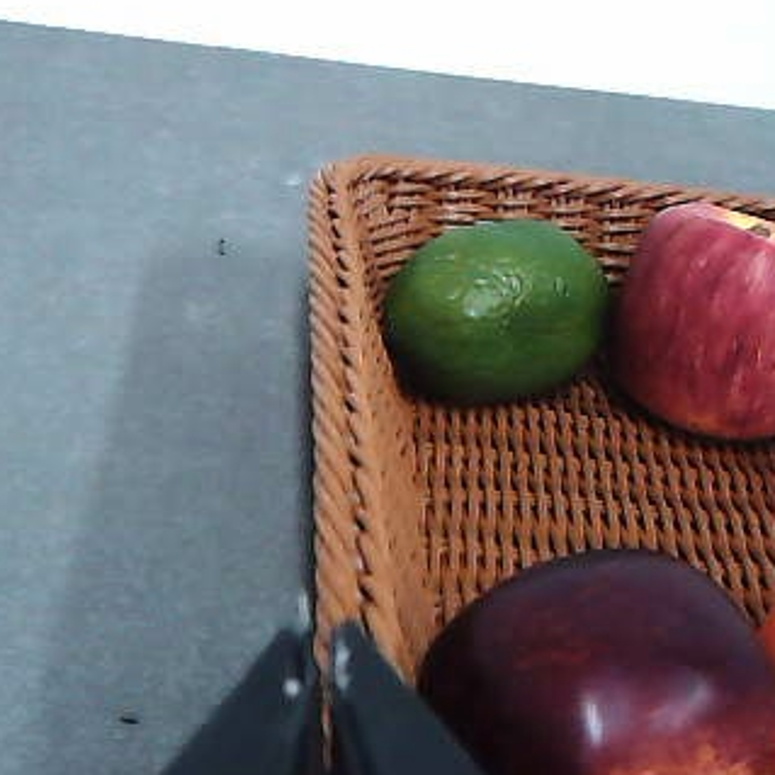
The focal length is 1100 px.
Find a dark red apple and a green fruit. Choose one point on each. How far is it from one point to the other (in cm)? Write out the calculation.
Dark red apple: at (608, 686), depth: about 19.1 cm
Green fruit: at (496, 307), depth: about 33.3 cm
Gap in the image plane: about 7.6 cm
Depth gap = 33.3 - 19.1 = 14.2 cm
Total distance = sqrt(gap in the image plane^2 + depth gap^2) = sqrt(7.6^2 + 14.2^2) = 16.1 cm
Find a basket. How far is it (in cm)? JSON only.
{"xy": [436, 496], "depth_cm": 32.0}
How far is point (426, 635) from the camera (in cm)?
26.3
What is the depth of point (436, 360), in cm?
33.8
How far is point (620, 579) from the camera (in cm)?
20.8
